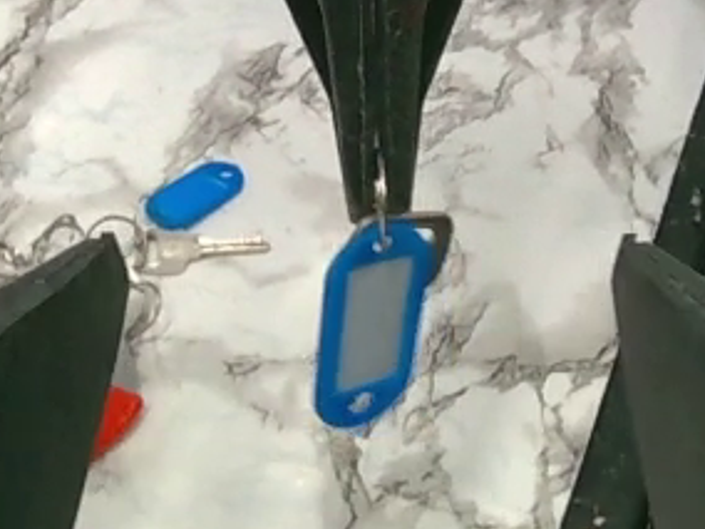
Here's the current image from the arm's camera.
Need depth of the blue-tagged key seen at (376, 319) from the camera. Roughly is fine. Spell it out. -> seven inches
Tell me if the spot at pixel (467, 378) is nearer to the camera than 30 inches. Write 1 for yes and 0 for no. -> 1
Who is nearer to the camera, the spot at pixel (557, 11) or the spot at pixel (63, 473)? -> the spot at pixel (63, 473)
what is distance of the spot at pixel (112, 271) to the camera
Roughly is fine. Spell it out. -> six inches
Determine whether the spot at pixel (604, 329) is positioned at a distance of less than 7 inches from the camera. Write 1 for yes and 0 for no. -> 0
